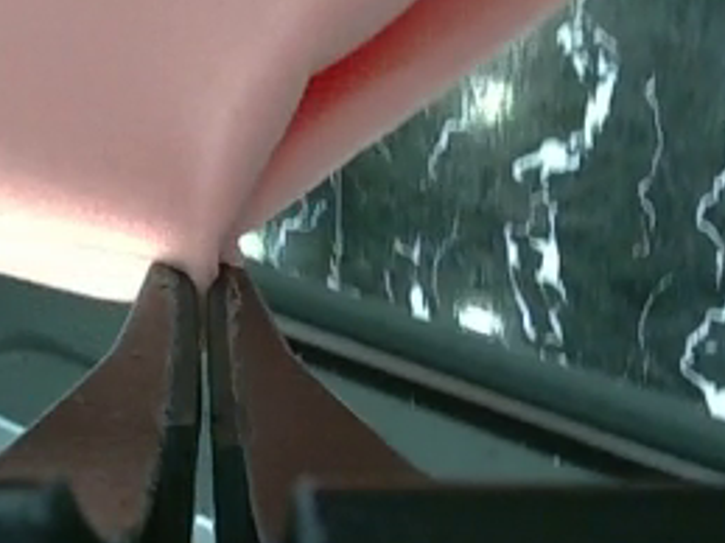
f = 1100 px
Input: Need the farther of the spot at x=107, y=382 and the spot at x=516, y=281 from the camera.
Output: the spot at x=516, y=281
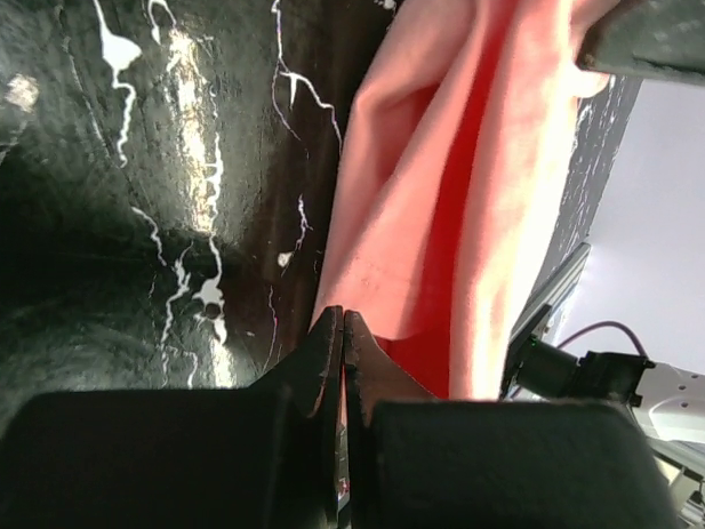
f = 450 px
Input: Need the farther of the spot at x=113, y=498 and the spot at x=506, y=74 from the camera.
Output: the spot at x=506, y=74
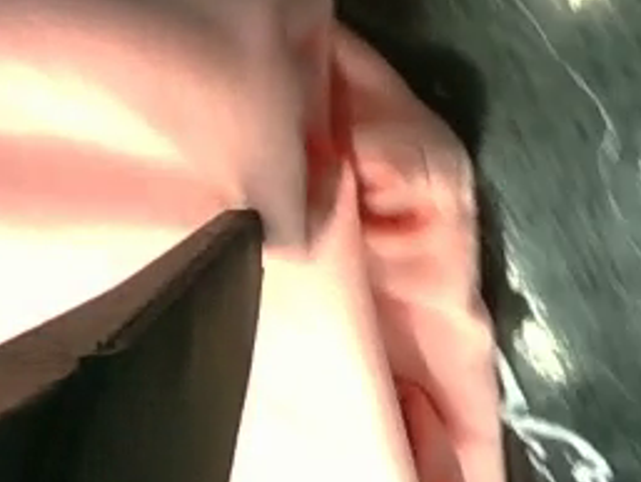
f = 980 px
Input: Need the farther of the spot at x=183, y=313 and the spot at x=293, y=365 from the camera.
Output: the spot at x=293, y=365
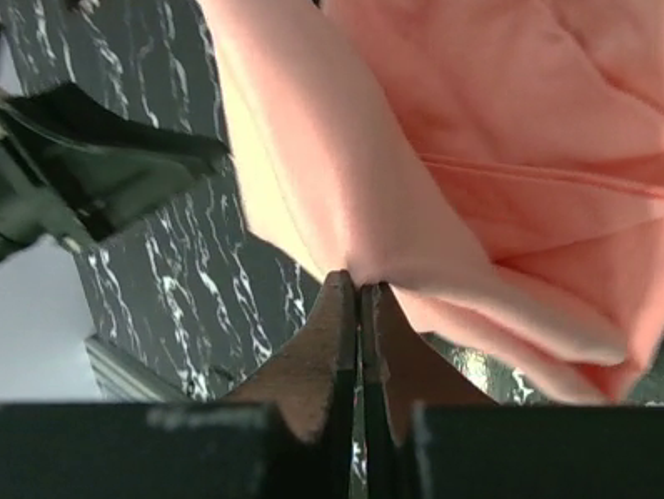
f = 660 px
Input: Need the farther of the spot at x=7, y=49 and the spot at x=202, y=212 from the camera.
Output: the spot at x=7, y=49
